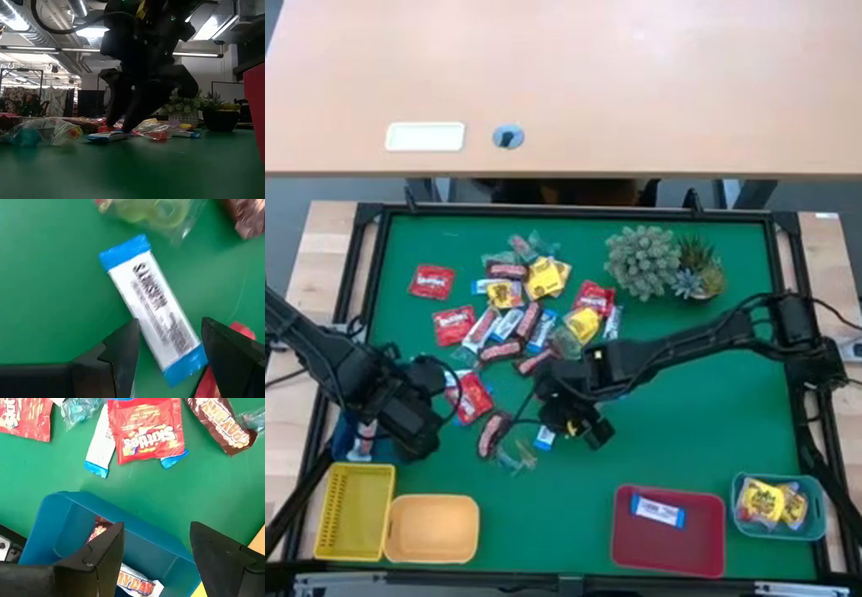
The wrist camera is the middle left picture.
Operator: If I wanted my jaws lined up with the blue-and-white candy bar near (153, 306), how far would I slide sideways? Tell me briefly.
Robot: Just about 1.0 centimetres left.
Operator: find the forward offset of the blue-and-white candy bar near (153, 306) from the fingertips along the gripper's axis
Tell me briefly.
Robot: Around 0.8 centimetres to go.
